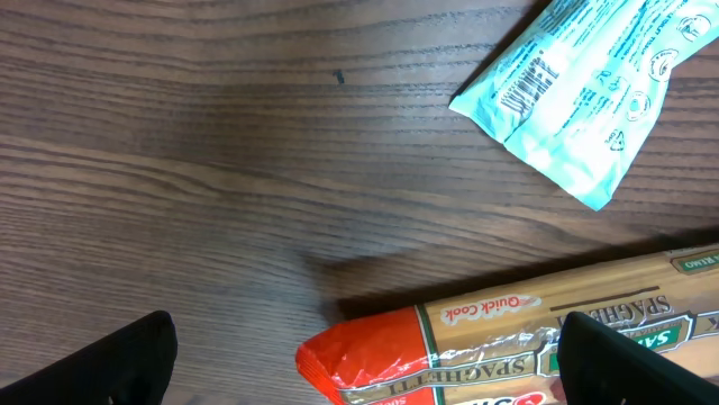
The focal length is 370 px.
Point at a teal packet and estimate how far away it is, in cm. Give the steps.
Position in the image: (565, 99)
Endpoints: (535, 21), (659, 108)
Size in pixels = √((659 − 535)² + (108 − 21)²) = 151 px
Actual size ≈ 6.8 cm
Depth = focal length × actual size / size in pixels = 370 × 6.8 / 151 = 16.7 cm
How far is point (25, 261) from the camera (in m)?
0.216
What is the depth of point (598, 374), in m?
0.076
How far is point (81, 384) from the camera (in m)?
0.066
